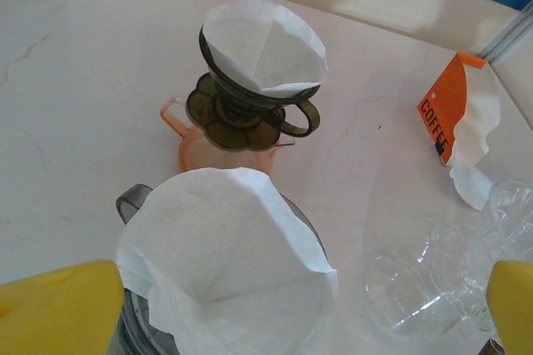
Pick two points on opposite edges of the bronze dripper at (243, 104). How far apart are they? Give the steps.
Real size: about 11.4 cm
Opposite edges: (197, 81), (306, 136)
Apparent size = sqrt((306 - 197)^2 + (136 - 81)^2) = 122 px
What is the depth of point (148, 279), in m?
0.167
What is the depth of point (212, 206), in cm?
19.8
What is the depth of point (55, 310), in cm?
7.1
